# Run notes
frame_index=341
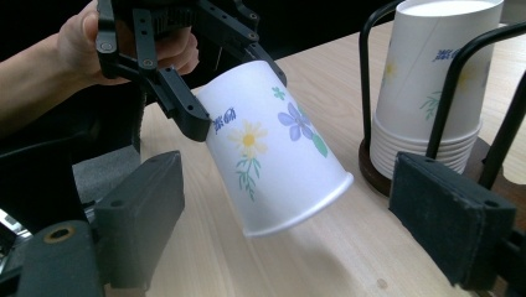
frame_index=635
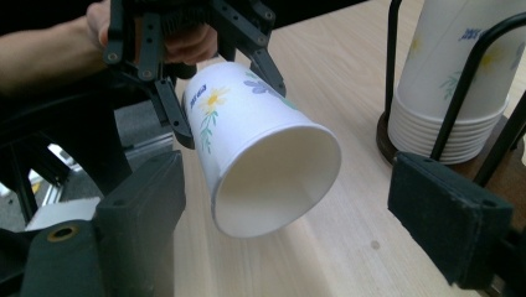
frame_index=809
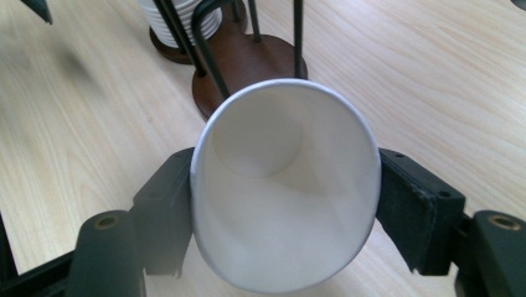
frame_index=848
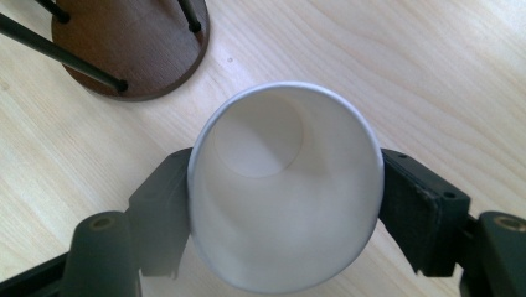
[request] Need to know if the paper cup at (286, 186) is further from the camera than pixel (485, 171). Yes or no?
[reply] No
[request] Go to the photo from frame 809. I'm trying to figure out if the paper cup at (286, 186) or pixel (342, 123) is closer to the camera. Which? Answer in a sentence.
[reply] Measured from the camera, the closer of the paper cup at (286, 186) and pixel (342, 123) is pixel (342, 123).
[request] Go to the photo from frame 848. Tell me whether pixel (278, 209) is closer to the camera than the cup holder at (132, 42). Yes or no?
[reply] Yes
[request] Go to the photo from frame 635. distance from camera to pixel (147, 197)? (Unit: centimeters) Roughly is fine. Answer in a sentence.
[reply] Pixel (147, 197) lies at roughly 7 centimetres from the camera.
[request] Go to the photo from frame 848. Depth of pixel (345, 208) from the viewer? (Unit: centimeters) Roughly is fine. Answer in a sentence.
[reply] The range from the camera to pixel (345, 208) is 10 centimetres.
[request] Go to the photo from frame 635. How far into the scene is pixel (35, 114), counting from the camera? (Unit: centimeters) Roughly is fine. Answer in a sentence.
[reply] Pixel (35, 114) lies at roughly 34 centimetres from the camera.
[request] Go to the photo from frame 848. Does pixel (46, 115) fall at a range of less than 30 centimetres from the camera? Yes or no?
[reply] Yes
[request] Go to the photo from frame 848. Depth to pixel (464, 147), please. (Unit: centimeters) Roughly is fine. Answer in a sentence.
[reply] Measured from the camera, pixel (464, 147) is 19 centimetres away.
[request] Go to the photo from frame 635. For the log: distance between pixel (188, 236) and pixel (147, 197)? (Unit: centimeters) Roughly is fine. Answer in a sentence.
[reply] Taking depth into account, pixel (188, 236) and pixel (147, 197) are 18 centimetres apart.
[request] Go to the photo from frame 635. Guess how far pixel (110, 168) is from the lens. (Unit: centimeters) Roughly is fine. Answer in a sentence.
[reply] The scene depth at pixel (110, 168) is 46 centimetres.
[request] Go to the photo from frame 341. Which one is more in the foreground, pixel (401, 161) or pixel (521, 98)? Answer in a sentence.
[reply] Depth-wise, of pixel (401, 161) and pixel (521, 98), the nearer is pixel (401, 161).
